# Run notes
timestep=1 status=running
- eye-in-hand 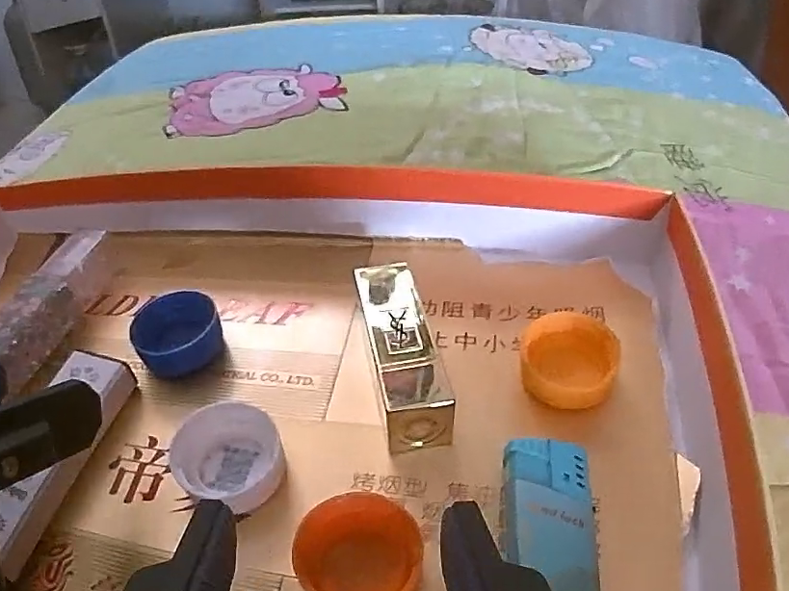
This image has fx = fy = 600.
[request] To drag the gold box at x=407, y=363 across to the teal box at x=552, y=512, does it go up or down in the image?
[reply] Down
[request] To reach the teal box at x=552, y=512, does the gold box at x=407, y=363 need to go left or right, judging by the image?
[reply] Right
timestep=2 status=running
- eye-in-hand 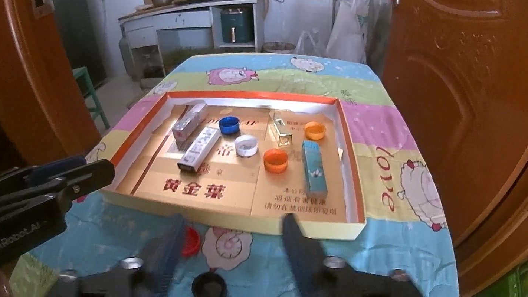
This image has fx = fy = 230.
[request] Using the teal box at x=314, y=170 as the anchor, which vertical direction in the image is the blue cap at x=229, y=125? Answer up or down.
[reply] Up
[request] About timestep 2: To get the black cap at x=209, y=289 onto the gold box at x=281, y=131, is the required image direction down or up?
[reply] Up
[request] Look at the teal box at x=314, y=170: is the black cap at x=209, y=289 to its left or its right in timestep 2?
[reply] Left
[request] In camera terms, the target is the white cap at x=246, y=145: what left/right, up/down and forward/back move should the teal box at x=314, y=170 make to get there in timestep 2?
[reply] 7.6 cm to the left, 3.1 cm up, 4.9 cm forward
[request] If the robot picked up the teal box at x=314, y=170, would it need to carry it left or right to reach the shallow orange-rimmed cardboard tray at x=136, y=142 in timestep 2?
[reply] Left
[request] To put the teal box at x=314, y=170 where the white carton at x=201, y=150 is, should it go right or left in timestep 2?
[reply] Left
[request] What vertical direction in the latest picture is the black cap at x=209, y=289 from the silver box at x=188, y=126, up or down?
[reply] Down
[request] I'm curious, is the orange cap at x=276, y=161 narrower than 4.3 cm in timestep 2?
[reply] Yes
